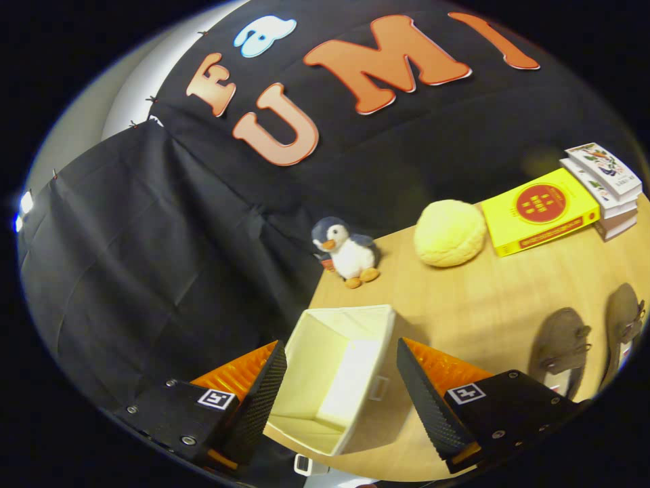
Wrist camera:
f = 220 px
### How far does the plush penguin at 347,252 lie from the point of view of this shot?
56.6 cm

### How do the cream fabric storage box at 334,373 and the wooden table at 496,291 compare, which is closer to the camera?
The wooden table

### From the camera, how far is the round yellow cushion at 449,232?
37.6 cm

